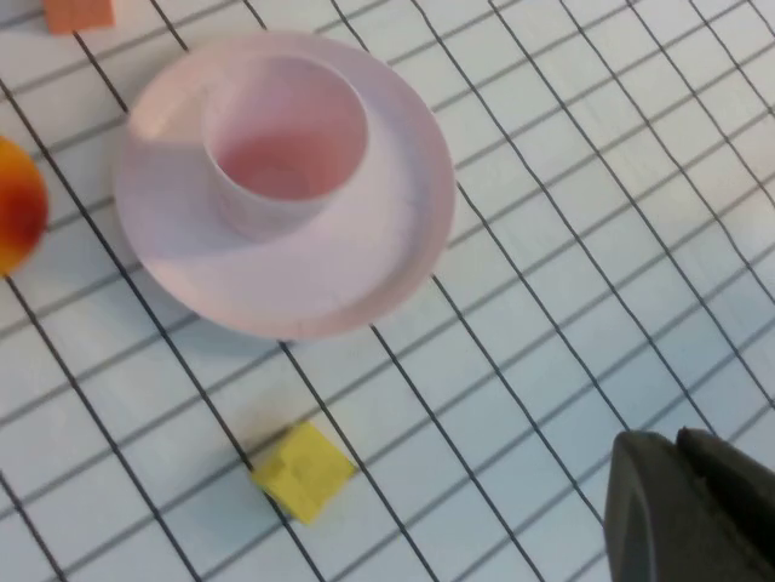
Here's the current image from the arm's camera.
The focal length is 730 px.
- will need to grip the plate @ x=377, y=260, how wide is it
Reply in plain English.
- Around 7.2 inches, I'd say.
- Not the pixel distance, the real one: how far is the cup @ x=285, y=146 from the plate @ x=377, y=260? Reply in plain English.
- Just about 3.2 inches.
